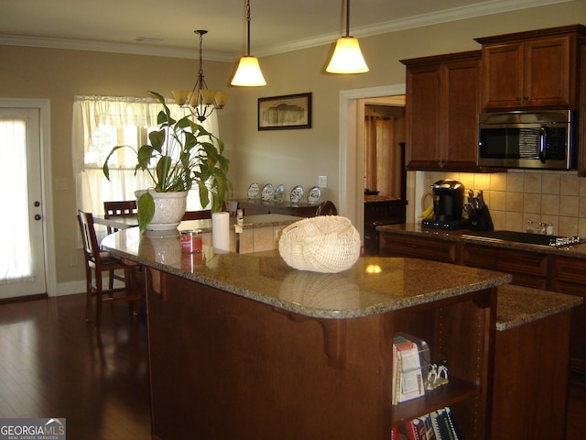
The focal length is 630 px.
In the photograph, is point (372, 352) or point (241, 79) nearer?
point (372, 352)

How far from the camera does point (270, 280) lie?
2.27 m

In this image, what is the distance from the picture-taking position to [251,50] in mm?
6941

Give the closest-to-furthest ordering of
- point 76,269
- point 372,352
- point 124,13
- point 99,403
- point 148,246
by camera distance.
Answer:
point 372,352 < point 148,246 < point 99,403 < point 124,13 < point 76,269

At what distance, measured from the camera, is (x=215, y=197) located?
3555mm

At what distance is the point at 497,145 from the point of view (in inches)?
178

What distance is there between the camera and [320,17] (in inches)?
210

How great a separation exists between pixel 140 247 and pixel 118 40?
414 cm

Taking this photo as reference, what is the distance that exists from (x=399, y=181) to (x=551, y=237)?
4810 mm

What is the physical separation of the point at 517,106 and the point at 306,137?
2.63 meters

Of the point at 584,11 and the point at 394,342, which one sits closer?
the point at 394,342

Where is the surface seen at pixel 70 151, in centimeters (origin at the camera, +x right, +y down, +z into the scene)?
(-234, -72, 661)

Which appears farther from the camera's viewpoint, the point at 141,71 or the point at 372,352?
the point at 141,71

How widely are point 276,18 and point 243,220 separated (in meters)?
2.20

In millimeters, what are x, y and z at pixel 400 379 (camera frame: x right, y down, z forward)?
(378, 561, 2207)

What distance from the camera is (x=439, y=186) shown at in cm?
505

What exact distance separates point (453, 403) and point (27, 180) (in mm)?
5449

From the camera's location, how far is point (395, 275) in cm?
234

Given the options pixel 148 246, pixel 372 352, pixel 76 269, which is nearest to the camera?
pixel 372 352

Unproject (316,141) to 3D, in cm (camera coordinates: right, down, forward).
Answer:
(24, -80, 646)

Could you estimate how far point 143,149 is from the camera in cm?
339

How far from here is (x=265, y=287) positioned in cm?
216

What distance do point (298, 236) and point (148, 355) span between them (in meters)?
1.35
